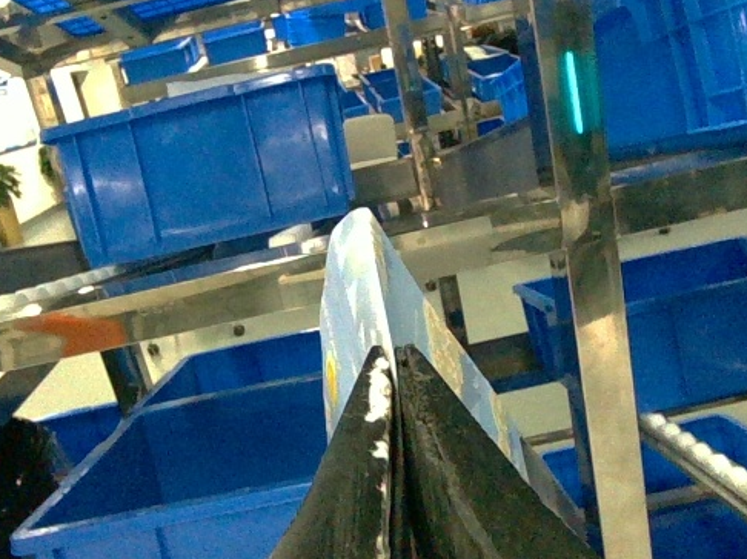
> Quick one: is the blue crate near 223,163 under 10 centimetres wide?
no
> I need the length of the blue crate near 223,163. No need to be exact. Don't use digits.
thirty-four centimetres
